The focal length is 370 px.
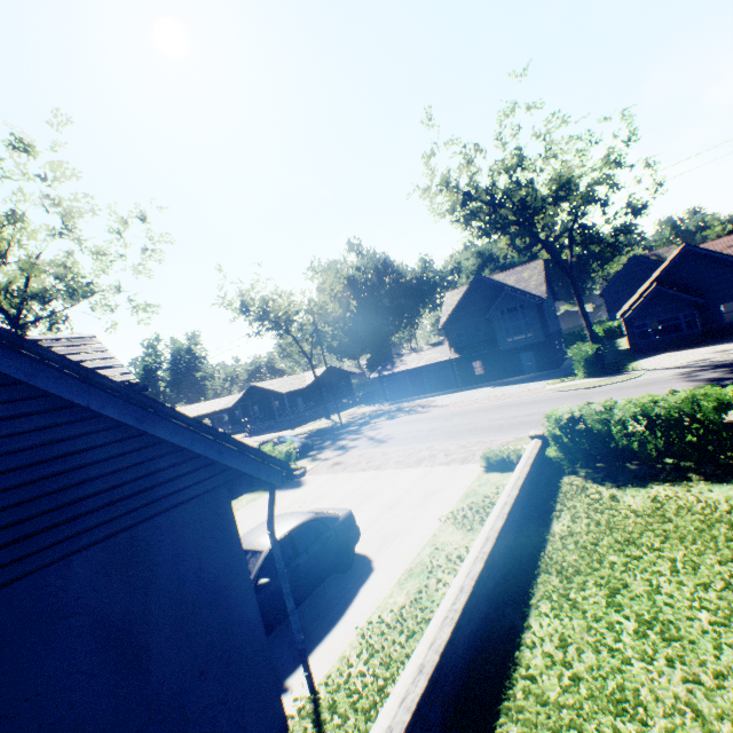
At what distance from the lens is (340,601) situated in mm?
7625

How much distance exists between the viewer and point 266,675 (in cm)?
495

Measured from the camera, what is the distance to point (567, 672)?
4.84m

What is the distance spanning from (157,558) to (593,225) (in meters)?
34.5

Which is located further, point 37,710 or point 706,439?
point 706,439

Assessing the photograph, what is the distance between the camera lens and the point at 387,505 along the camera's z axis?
12164 millimetres

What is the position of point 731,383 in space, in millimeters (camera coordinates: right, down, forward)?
(15738, 717, 15812)

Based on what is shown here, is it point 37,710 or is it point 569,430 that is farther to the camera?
point 569,430

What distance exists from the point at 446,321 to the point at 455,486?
2994 centimetres

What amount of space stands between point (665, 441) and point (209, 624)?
1108 centimetres

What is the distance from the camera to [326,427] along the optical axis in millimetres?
35750

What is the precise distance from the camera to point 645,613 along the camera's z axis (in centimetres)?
544

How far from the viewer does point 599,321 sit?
77.8m

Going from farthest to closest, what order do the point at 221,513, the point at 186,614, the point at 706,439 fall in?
the point at 706,439 → the point at 221,513 → the point at 186,614

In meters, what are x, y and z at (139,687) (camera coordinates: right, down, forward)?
(-2.37, 3.35, 3.82)

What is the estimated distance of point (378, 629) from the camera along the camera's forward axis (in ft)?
21.5

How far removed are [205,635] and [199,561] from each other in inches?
33.0

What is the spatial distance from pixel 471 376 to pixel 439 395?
447 cm

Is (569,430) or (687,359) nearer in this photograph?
(569,430)

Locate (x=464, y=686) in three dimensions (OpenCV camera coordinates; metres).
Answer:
(1.33, 4.34, 4.97)

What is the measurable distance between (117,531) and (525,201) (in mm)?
27783

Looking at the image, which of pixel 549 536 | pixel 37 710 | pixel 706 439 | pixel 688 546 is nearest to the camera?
pixel 37 710

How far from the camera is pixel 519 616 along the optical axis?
5945 mm
